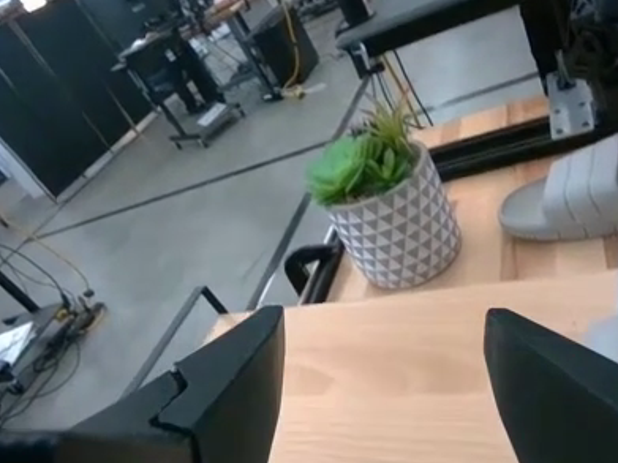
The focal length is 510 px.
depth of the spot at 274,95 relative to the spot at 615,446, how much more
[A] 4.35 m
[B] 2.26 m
[A]
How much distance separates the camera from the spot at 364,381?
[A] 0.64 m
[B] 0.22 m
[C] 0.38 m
[C]
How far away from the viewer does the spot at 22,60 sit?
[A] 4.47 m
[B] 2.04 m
[A]
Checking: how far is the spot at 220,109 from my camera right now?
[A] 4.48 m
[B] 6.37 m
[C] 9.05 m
[A]
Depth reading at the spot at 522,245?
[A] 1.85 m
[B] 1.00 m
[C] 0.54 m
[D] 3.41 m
[C]
